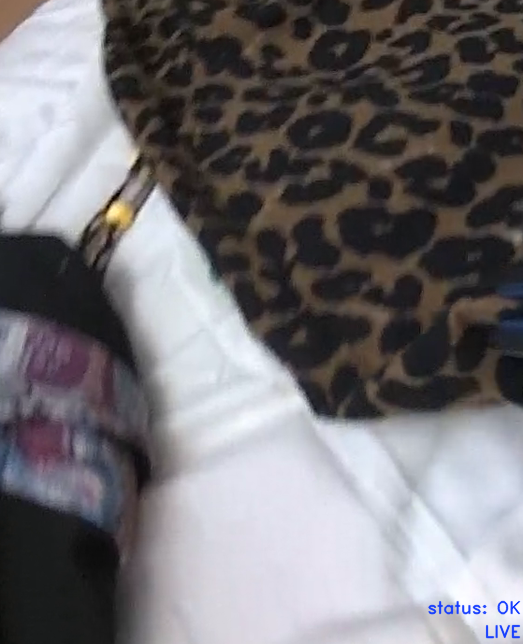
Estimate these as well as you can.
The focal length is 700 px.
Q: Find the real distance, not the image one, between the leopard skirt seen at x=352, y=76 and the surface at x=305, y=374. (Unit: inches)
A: 5.5
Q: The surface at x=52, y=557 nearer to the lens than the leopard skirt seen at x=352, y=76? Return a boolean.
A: true
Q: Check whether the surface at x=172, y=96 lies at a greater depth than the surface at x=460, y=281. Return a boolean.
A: true
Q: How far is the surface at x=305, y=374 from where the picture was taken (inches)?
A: 8.2
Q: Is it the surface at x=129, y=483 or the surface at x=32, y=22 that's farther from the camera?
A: surface at x=32, y=22
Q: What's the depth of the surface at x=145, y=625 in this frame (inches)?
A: 7.6
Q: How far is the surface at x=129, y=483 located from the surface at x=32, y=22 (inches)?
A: 12.6
